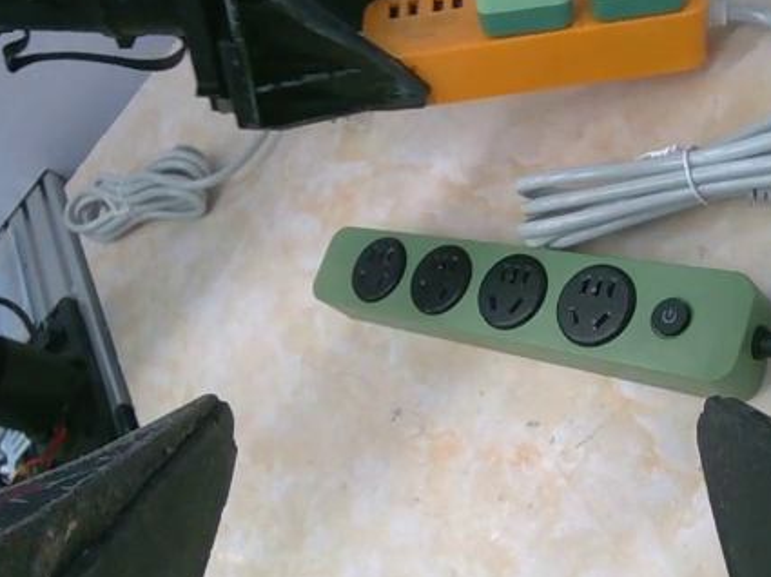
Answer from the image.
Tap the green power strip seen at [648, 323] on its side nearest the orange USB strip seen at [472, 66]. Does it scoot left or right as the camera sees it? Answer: right
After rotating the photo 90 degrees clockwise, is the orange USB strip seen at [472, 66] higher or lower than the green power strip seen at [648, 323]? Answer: higher
